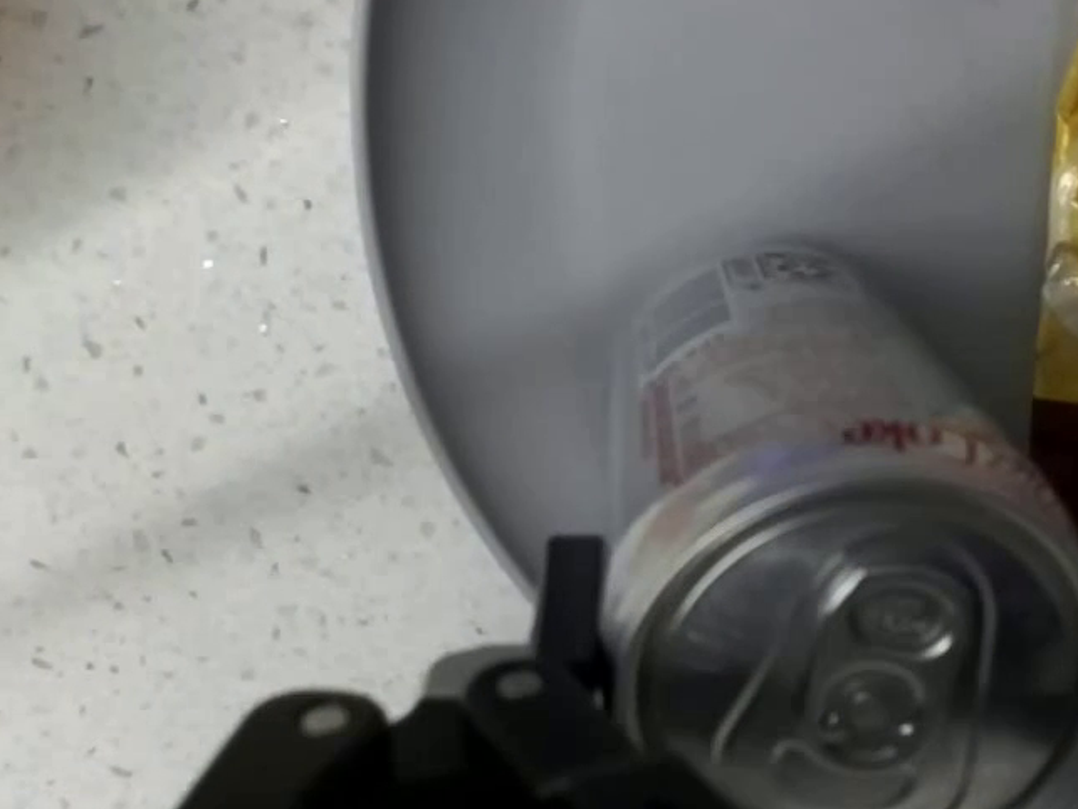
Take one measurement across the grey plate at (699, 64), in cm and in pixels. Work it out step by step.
Actual size ≈ 11.7 cm
Edges: (368, 229), (1043, 229)
Size in pixels = 1043 - 368 = 675 px
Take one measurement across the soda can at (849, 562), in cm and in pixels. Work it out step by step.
Actual size ≈ 5.2 cm
Edges: (607, 592), (1077, 535)
Size in pixels = √((1077 - 607)² + (592 - 535)²) = 473 px
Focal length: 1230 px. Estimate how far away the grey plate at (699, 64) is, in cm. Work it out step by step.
Depth = focal length · actual size / size in pixels = 1230 · 11.7 / 675 = 21.3 cm
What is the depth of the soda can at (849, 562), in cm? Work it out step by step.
Depth = focal length · actual size / size in pixels = 1230 · 5.2 / 473 = 13.5 cm
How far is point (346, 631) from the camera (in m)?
0.246
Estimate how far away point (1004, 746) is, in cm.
14.0
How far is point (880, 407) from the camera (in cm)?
14.4
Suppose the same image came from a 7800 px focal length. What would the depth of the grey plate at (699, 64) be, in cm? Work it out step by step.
Depth = focal length · actual size / size in pixels = 7800 · 11.7 / 675 = 135.2 cm
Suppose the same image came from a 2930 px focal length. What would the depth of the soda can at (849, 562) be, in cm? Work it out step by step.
Depth = focal length · actual size / size in pixels = 2930 · 5.2 / 473 = 32.2 cm
